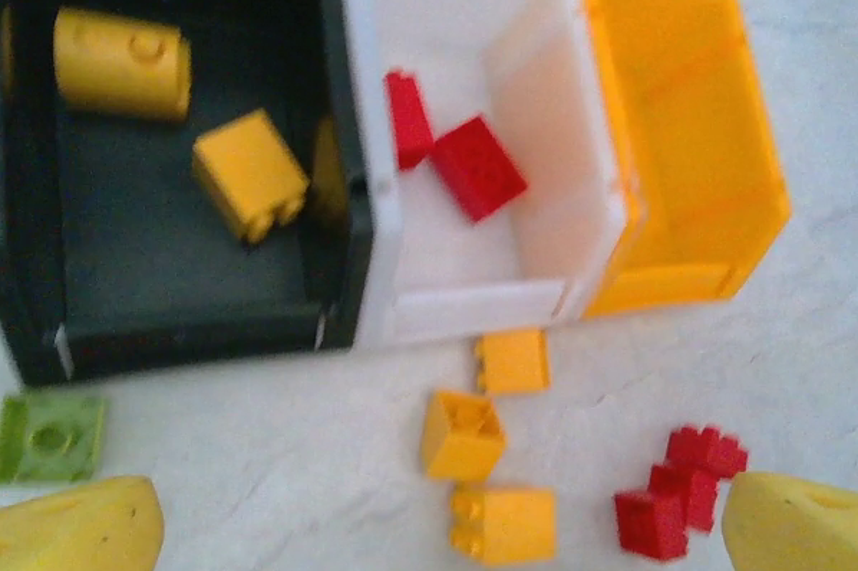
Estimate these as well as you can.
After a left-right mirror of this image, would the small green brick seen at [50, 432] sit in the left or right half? right
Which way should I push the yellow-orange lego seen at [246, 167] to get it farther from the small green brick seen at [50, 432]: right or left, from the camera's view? right
